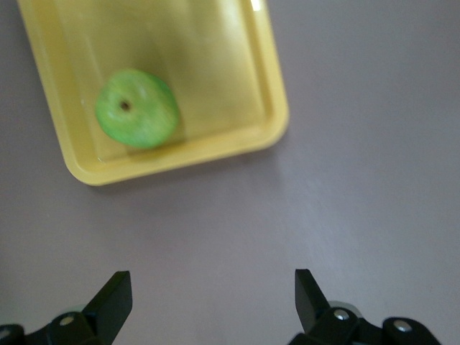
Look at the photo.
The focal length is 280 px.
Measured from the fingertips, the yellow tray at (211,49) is 25.1 cm away.
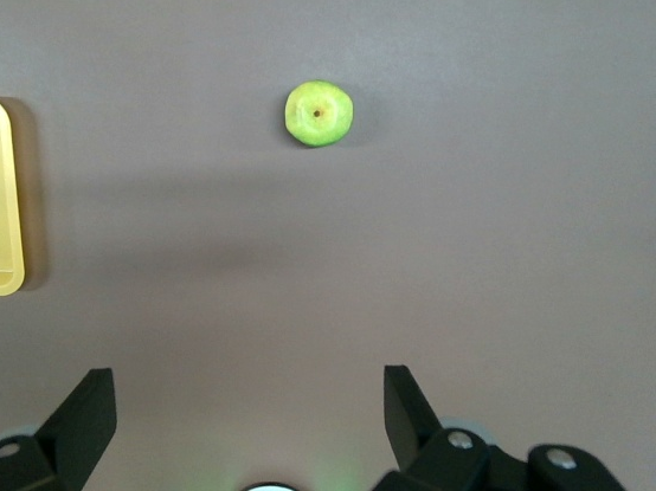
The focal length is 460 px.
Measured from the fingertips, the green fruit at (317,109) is 38.1 cm away.
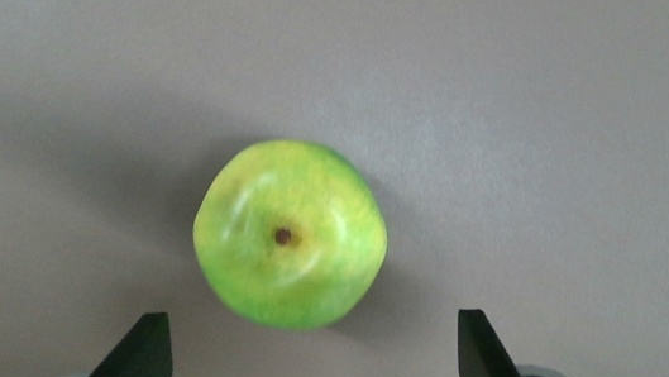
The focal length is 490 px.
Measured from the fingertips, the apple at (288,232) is 3.2 cm away.
